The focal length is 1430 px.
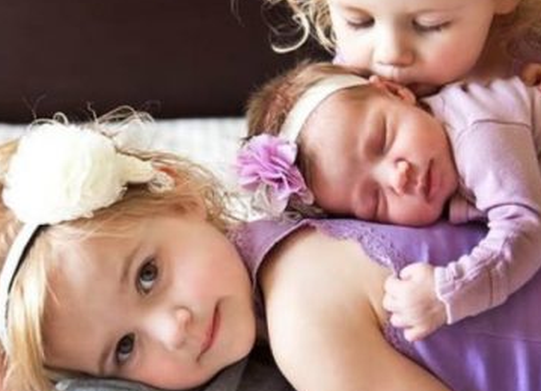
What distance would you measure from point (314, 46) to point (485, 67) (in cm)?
132

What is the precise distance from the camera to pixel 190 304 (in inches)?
48.5

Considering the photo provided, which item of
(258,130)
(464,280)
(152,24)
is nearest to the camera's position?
(464,280)

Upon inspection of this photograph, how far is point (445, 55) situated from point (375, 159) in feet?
0.44

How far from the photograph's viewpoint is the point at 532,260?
3.99ft

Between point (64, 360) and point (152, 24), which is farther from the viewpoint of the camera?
point (152, 24)

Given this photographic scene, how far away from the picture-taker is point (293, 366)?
122 cm

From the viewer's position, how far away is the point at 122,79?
8.93 feet

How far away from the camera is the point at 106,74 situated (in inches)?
107

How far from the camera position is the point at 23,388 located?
1261 millimetres

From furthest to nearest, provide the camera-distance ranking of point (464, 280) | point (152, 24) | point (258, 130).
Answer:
point (152, 24), point (258, 130), point (464, 280)

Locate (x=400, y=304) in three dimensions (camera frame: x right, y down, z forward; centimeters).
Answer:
(11, 9, 120)

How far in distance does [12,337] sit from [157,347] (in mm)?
124

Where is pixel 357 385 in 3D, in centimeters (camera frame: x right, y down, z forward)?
(7, 16, 120)

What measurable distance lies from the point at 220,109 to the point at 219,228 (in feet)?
4.67

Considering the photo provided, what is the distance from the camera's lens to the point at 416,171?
51.0 inches

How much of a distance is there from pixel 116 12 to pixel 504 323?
158 centimetres

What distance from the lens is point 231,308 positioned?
1258 mm

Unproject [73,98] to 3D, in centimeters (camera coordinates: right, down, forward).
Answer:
(-38, -18, 273)

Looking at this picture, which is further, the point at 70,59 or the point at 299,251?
the point at 70,59

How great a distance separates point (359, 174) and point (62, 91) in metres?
1.50

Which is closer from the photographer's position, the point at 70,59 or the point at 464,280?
the point at 464,280

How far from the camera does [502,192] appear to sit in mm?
1239
